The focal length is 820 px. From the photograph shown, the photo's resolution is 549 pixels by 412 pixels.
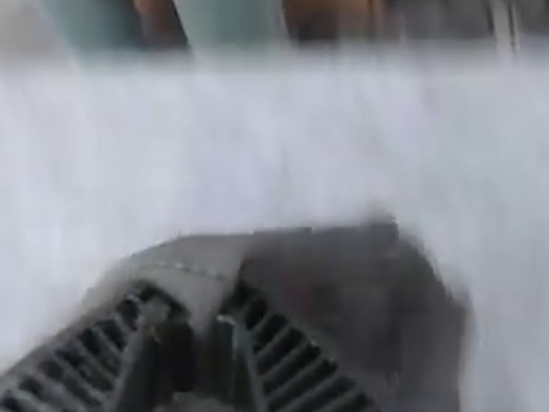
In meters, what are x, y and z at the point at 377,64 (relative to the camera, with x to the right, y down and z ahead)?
(0.047, -0.064, 0.371)

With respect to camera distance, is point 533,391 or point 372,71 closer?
point 533,391

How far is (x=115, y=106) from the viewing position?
389mm

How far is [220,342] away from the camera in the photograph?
0.12 m

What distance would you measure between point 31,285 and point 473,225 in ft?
0.62

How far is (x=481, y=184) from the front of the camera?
33.9 centimetres

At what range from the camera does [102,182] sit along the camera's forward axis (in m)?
0.37

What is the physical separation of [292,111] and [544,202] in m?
0.11

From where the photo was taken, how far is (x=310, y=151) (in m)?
0.36

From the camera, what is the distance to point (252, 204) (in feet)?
1.16

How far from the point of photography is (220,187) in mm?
359

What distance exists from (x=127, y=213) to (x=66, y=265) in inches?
1.38

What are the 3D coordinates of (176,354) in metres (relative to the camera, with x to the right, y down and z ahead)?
(-0.015, 0.022, 0.124)

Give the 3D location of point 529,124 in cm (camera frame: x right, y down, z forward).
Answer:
(10.6, -3.4, 34.5)

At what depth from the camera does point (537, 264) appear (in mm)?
321

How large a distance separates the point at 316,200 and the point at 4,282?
0.14 metres

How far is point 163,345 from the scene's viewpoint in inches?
4.78

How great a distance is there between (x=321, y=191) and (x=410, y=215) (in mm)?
38
